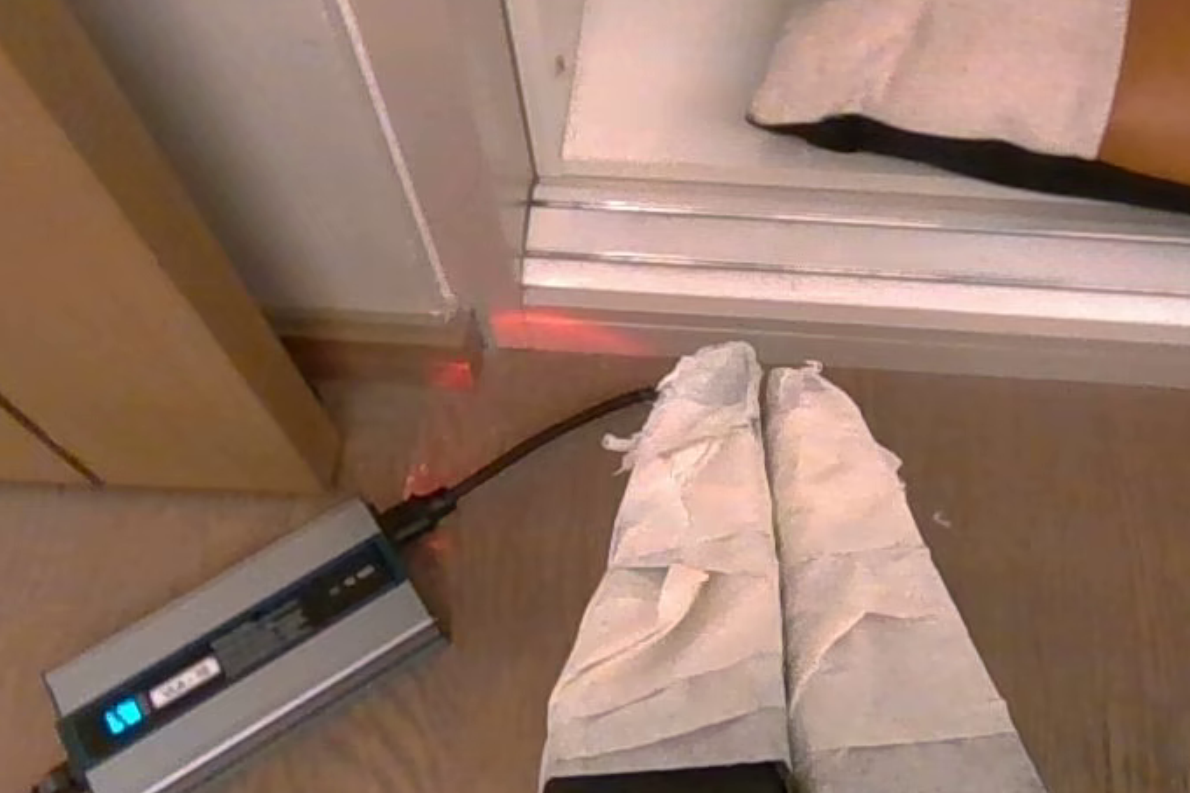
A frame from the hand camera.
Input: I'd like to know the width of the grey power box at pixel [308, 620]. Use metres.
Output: about 0.102 m
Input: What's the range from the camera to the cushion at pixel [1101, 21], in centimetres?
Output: about 66.3 cm
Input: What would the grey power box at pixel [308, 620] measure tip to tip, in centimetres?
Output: about 21.1 cm
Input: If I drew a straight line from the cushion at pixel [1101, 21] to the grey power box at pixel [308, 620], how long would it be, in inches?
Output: about 23.0 in
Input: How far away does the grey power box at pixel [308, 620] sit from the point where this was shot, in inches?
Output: about 26.5 in
